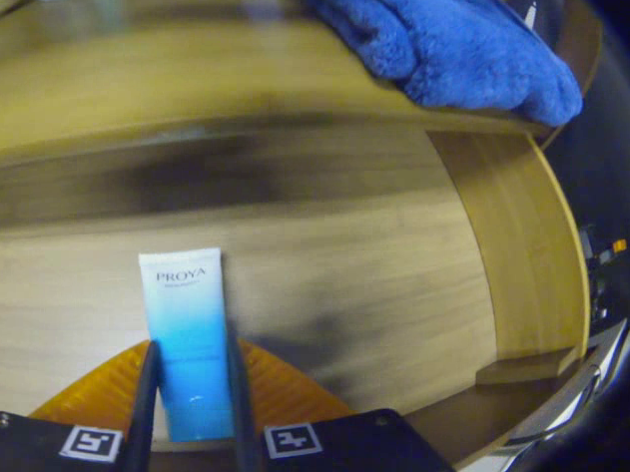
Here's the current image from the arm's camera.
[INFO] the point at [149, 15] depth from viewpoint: 157 mm
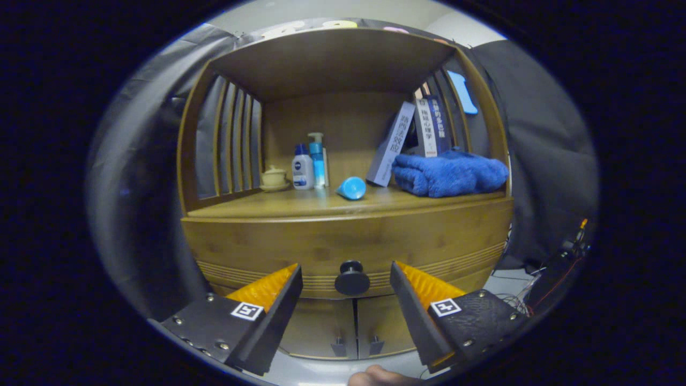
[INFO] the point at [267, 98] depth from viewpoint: 459 mm
